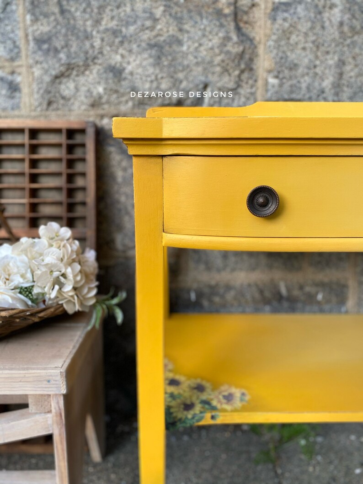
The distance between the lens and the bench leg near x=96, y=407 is 840 millimeters.
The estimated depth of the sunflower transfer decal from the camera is 682 millimeters.
